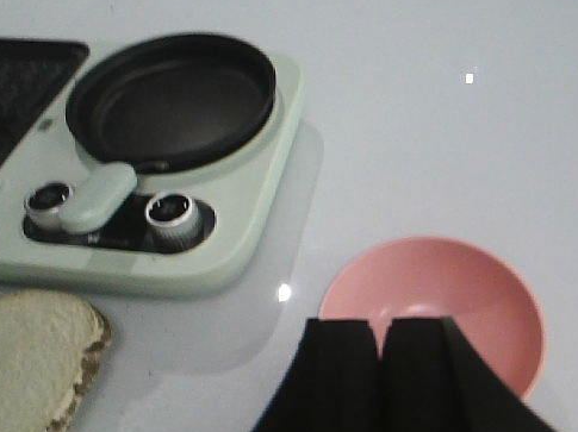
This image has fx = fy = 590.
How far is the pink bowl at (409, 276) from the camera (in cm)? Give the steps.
Real size ≈ 12.7 cm
Edges: (342, 270), (542, 335)
Apparent size = √((542 - 342)² + (335 - 270)²) = 210 px
Distance = focal length · real size / apparent size = 590 · 12.7 / 210 = 35.7 cm
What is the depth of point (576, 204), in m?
0.481
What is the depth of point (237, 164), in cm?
44.1
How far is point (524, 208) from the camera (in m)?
0.480
